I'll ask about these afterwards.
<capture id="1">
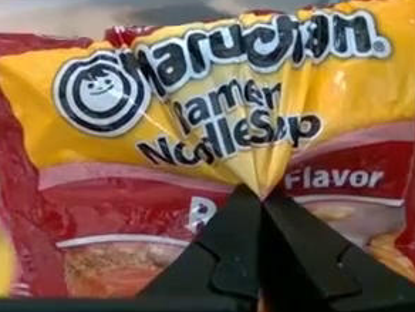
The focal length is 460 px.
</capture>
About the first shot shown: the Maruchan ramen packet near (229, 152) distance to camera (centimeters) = 10.2
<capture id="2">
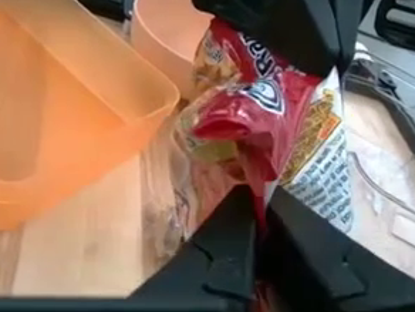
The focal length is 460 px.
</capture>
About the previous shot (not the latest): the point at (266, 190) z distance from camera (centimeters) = 10.0
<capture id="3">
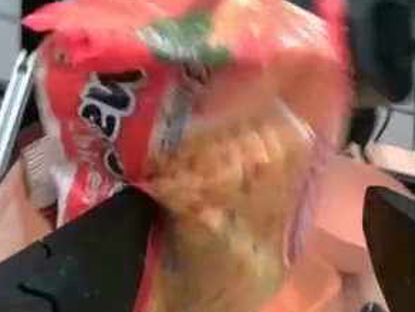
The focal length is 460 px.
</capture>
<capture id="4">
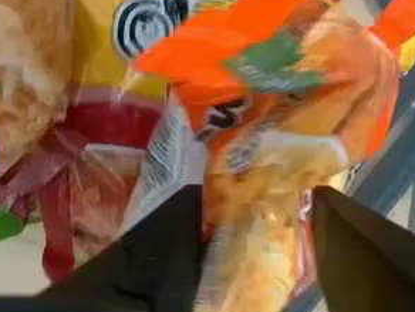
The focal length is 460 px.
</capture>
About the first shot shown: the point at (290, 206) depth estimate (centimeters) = 9.3
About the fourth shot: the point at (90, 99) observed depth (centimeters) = 14.4
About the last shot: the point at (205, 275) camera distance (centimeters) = 9.7
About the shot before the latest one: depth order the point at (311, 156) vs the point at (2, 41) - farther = point at (2, 41)
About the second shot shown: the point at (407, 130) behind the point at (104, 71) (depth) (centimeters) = 22.8
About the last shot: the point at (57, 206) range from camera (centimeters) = 16.5
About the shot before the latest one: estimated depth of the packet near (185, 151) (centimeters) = 10.2
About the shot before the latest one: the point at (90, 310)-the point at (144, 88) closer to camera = point at (90, 310)
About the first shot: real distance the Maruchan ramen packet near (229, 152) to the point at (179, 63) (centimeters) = 2.4
